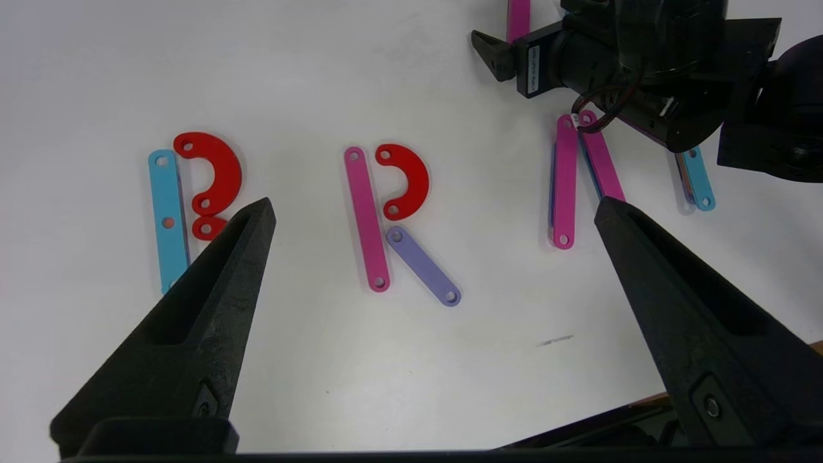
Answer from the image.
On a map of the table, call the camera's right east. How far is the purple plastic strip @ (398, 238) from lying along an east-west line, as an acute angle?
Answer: 47 degrees
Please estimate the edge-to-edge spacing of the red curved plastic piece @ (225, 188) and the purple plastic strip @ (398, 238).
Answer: 13 centimeters
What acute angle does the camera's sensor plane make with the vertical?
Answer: 78 degrees
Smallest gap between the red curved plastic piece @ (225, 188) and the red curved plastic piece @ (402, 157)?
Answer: 12 centimeters
